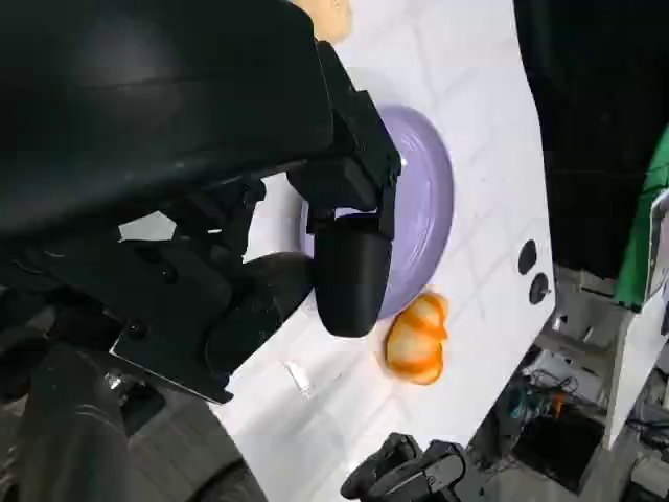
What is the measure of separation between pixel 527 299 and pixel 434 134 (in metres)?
0.419

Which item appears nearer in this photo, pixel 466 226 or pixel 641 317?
pixel 466 226

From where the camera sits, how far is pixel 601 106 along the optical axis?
75.2 cm

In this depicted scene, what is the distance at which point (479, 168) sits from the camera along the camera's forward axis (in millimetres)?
509

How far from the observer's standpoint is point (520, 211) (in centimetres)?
60.6

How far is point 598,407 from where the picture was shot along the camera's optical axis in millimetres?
2208

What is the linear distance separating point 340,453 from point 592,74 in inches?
30.05

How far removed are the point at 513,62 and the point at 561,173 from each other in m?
0.453

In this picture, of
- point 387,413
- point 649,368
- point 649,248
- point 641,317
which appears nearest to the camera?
point 387,413

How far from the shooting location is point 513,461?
2.409m

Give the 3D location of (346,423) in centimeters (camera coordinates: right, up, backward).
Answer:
(0.7, -18.4, -44.2)

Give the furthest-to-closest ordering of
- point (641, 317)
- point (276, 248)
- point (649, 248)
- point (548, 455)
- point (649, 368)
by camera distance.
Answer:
point (548, 455), point (649, 368), point (641, 317), point (649, 248), point (276, 248)

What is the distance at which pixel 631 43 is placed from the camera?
67.1 cm

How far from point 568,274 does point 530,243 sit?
44.8 centimetres

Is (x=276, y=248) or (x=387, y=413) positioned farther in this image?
(x=387, y=413)

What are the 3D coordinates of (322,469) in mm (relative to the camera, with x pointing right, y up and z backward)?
(-18, -228, -431)

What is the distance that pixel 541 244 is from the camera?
0.683m

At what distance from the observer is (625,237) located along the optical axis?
857 millimetres

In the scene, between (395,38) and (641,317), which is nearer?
(395,38)

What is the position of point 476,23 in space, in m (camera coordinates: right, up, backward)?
(0.148, 0.250, -0.444)

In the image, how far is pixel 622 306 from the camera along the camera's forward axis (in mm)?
942

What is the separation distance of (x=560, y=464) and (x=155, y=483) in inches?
81.53

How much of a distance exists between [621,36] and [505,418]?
1127mm
